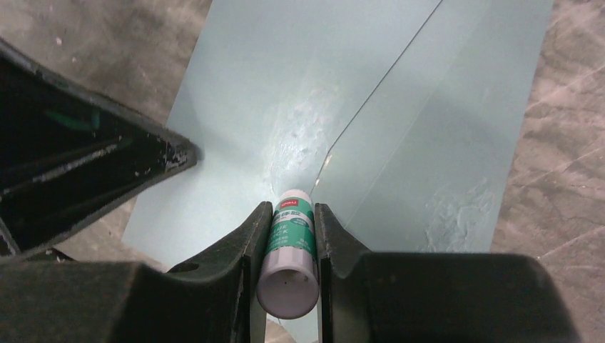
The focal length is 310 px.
straight-line distance the spot at pixel (80, 181) to the spot at pixel (537, 105) (m):
0.200
farther one between the spot at pixel (80, 181) and the spot at pixel (537, 105):
spot at pixel (537, 105)
range the spot at pixel (504, 144) to the spot at pixel (294, 46) (m):
0.113
the spot at pixel (310, 86) distance to camera (m):
0.151
the spot at pixel (112, 73) distance to camera (m):
0.160
distance from the spot at pixel (112, 73) to the spot at pixel (310, 86) (m):
0.104
the spot at pixel (504, 144) camera distance (m):
0.150
